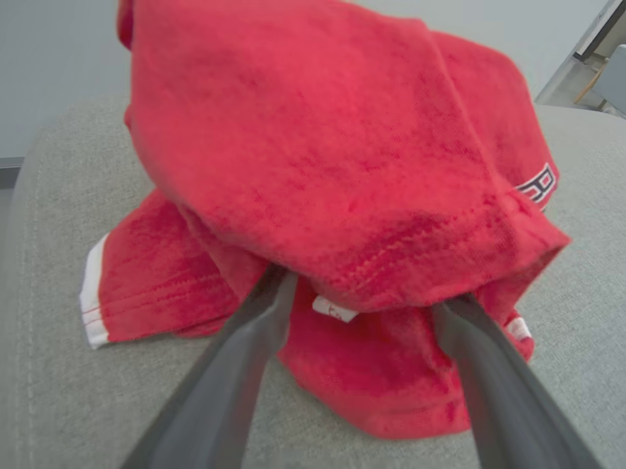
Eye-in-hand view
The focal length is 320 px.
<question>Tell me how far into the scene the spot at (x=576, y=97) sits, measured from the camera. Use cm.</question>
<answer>About 189.1 centimeters</answer>
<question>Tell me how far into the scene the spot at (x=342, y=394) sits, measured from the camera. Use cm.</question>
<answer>About 12.4 centimeters</answer>
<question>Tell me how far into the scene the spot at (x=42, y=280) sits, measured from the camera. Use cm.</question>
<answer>About 17.7 centimeters</answer>
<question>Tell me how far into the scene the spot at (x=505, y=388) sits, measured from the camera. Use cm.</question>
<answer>About 5.9 centimeters</answer>
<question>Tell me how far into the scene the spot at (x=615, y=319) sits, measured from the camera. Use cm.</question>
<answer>About 20.4 centimeters</answer>
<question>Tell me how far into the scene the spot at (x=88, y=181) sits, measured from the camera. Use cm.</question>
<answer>About 21.1 centimeters</answer>
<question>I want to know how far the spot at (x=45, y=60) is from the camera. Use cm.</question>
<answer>About 45.6 centimeters</answer>
